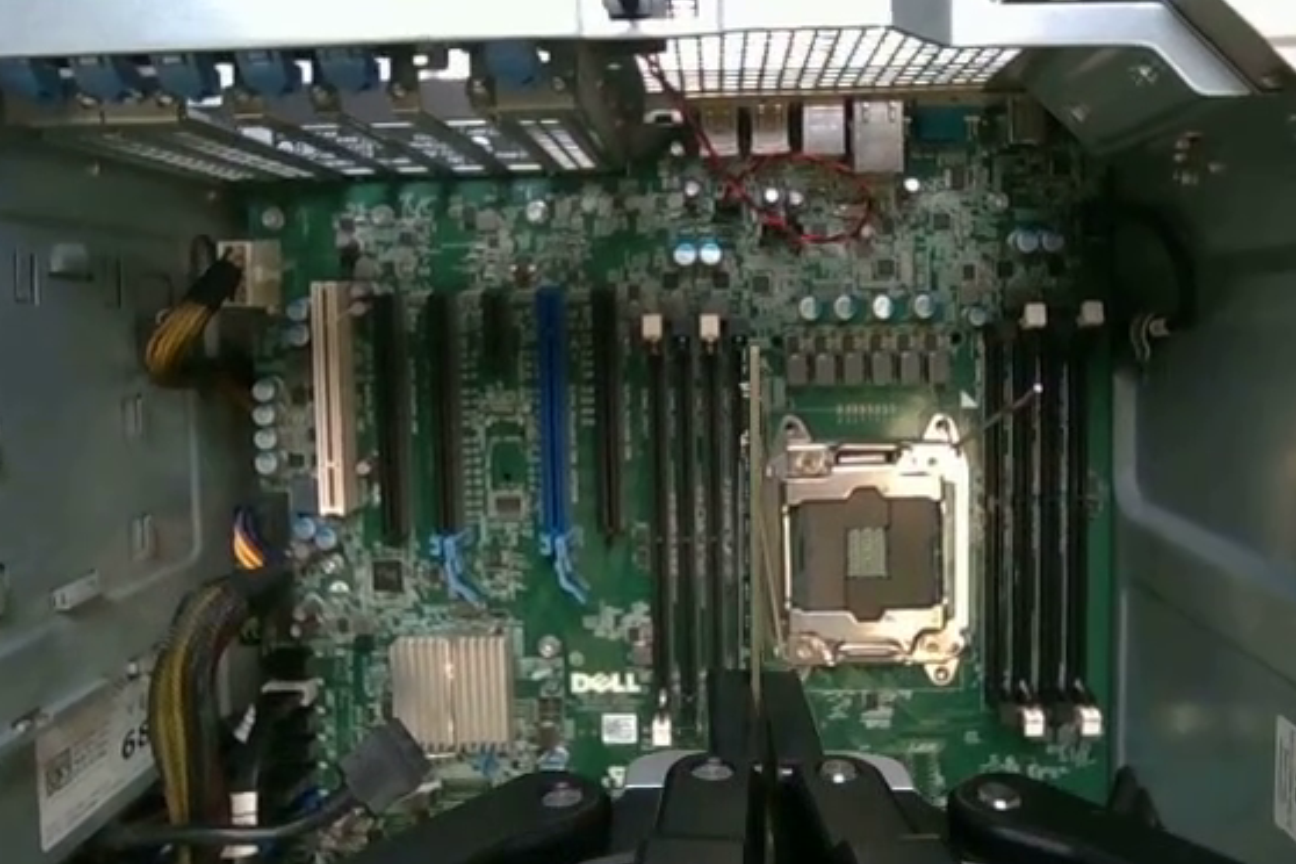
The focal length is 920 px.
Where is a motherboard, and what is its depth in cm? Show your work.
Location: (605, 437)
Edges: (261, 480), (1108, 447)
Apparent span = sqrt((1108 - 261)**2 + (480 - 447)**2) = 848 px
Physical span ~ 32.0 cm
Distance from the camera = focal length * physical span / apparent span = 920 * 32.0 / 848 = 34.7 cm
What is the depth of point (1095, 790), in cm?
34.6
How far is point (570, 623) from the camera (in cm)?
34.9
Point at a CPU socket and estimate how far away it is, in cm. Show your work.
Location: (872, 565)
Edges: (869, 444), (869, 660)
Apparent span = 660 - 444 = 216 px
Physical span ~ 8.2 cm
Distance from the camera = focal length * physical span / apparent span = 920 * 8.2 / 216 = 34.9 cm
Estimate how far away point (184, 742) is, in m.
0.272
